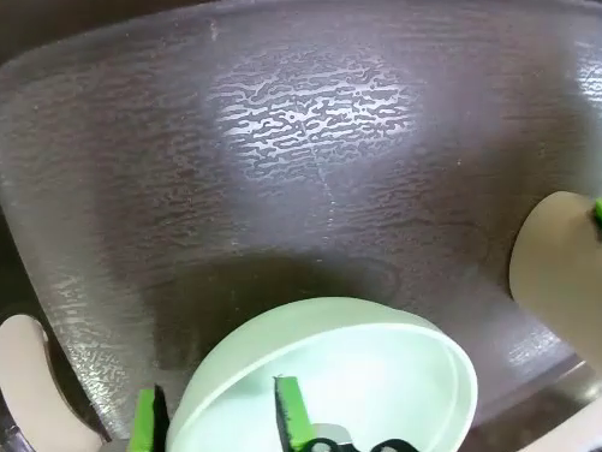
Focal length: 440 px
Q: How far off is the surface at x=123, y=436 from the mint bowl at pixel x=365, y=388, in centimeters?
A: That's roughly 11.0 cm.
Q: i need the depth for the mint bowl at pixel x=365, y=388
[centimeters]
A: The depth is 18.0 cm.
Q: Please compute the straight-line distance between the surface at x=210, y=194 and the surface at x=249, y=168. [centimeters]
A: Best guess: 1.6 cm.
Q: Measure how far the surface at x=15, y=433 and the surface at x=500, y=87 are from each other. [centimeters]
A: The distance is about 23.3 cm.
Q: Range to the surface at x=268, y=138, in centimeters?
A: I'd say 14.4 cm.
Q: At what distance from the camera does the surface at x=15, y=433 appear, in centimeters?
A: 12.0 cm from the camera.
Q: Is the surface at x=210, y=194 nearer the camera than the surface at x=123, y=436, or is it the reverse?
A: That would be the surface at x=210, y=194.
